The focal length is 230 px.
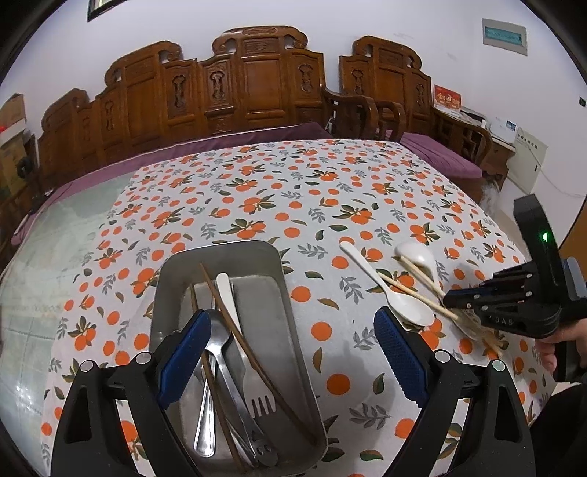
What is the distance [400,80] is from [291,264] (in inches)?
59.72

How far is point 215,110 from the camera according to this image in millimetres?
999

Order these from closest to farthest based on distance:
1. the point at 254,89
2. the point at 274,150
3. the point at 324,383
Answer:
the point at 324,383 < the point at 274,150 < the point at 254,89

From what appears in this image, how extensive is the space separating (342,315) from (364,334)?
3.2cm

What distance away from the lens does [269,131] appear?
3.323ft

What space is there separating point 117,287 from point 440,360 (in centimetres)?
34.8

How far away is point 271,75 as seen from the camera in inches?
37.62

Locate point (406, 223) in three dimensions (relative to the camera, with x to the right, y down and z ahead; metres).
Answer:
(0.186, -0.043, 0.335)

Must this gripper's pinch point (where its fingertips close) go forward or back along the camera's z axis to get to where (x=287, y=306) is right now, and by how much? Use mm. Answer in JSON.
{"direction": "forward", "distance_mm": 90}

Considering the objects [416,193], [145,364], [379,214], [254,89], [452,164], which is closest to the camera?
[145,364]

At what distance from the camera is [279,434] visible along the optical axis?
14.1 cm

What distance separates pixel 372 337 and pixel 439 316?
9.3 centimetres

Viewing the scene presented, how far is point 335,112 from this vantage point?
94.1 centimetres

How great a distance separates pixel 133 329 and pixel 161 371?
0.199 meters

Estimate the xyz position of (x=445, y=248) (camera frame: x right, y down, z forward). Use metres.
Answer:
(0.237, -0.001, 0.294)

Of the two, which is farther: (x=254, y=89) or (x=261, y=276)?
(x=254, y=89)

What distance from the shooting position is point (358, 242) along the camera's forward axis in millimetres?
304

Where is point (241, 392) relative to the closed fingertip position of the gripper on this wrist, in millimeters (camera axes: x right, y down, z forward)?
(-45, 92, 37)

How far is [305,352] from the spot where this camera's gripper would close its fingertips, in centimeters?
9.3

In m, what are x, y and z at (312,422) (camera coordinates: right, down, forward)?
(0.016, 0.145, 0.149)

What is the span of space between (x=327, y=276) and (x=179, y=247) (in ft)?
0.670

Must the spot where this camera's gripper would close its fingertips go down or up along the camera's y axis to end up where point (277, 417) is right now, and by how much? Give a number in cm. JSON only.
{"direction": "down", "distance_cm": 10.7}

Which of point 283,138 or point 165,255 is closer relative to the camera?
point 165,255

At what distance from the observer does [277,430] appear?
143 millimetres

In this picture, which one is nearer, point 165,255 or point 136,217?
point 165,255

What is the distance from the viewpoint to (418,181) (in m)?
0.451

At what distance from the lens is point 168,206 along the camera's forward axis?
1.232 ft
